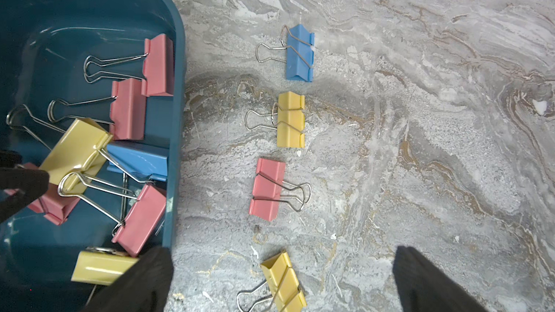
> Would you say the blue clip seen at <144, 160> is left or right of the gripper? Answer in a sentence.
Horizontally, the blue clip seen at <144, 160> is offset from the gripper to the left.
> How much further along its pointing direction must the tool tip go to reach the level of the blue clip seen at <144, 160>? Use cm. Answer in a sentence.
Along where the gripper points, the separation between its tips and the blue clip seen at <144, 160> is 11.4 cm.
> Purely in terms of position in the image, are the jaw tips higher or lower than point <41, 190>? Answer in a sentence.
The jaw tips are lower in the image.
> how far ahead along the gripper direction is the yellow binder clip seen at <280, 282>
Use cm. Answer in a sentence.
The forward offset of the yellow binder clip seen at <280, 282> from the gripper's fingertips along the gripper's axis is 7.5 cm.
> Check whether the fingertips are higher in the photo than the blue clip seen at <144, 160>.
No.
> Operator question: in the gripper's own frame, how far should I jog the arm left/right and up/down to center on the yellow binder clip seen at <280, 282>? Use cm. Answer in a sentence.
To line the gripper up with the yellow binder clip seen at <280, 282> in its own frame, it should move 0.5 cm to the left and 13.5 cm down.
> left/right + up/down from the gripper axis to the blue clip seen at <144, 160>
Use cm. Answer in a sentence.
To center the blue clip seen at <144, 160> on the tool axis, the gripper moves 12.5 cm to the left and 3.8 cm down.
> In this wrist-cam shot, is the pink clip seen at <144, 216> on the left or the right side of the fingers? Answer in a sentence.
With respect to the fingers, the pink clip seen at <144, 216> is located on the left.
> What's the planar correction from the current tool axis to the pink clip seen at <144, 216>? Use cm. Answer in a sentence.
The sideways and vertical offset from the gripper's axis to the pink clip seen at <144, 216> is 12.0 cm to the left and 7.3 cm down.
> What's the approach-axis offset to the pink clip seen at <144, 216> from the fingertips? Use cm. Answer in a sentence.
The pink clip seen at <144, 216> lies ahead of the gripper tips, along the gripper axis, by 8.8 cm.
